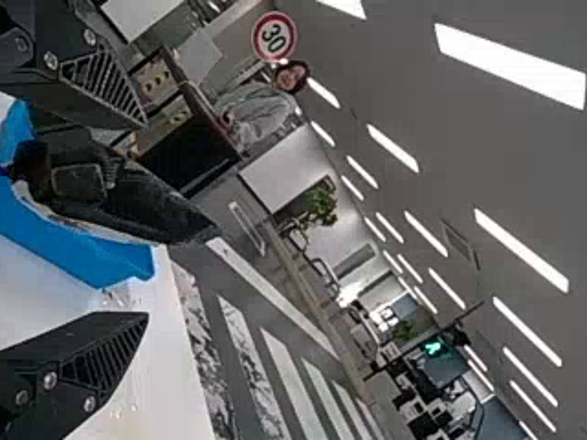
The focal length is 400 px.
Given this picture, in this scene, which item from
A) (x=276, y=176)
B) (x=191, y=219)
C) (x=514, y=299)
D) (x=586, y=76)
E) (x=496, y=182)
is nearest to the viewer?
(x=191, y=219)

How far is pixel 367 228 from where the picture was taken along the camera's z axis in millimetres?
7713

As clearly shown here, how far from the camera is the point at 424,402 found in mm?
8115

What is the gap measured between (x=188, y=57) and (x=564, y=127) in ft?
7.986

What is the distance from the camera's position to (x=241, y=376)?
277.0cm

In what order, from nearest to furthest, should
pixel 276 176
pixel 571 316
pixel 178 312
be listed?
pixel 178 312 → pixel 571 316 → pixel 276 176

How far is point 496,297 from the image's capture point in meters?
6.019

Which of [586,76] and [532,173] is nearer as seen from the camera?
[586,76]

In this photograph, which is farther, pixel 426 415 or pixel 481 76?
pixel 426 415

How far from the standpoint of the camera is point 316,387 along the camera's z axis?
14.066 feet

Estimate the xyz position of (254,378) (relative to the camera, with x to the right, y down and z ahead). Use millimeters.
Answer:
(-297, 1186, 2969)

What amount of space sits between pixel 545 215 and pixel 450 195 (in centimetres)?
160.8

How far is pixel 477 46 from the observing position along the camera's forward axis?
273.6 cm

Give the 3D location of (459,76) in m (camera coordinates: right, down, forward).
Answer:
(1.363, -1.187, 3.284)

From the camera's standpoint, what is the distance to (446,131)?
405.5 centimetres

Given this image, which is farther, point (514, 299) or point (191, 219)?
point (514, 299)

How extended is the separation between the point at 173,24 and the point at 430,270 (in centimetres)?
628.5

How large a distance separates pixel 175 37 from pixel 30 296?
693.9 cm

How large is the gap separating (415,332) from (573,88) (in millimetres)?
6124

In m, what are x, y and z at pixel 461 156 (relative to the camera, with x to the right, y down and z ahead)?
(1.730, -0.655, 4.136)

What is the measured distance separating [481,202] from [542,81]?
2140 mm

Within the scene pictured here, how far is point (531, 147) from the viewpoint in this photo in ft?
9.942

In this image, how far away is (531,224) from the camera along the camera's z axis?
377.5 cm
